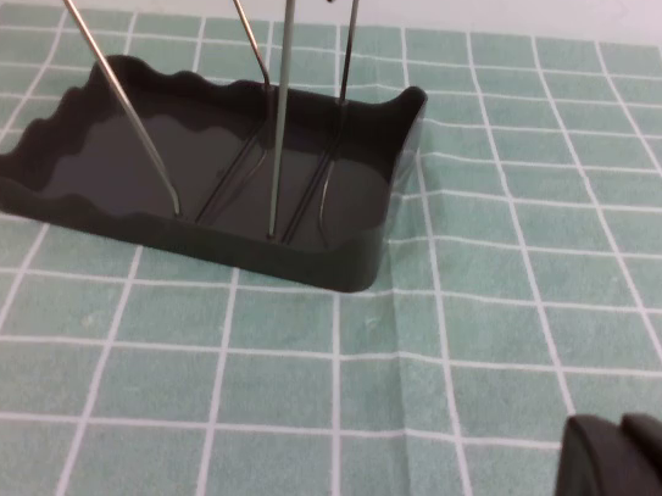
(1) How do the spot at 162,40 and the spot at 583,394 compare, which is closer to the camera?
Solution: The spot at 583,394 sits closer.
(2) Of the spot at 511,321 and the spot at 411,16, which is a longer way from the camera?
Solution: The spot at 411,16, it's more distant.
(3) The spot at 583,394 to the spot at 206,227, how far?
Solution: Roughly 17.9cm in a straight line.
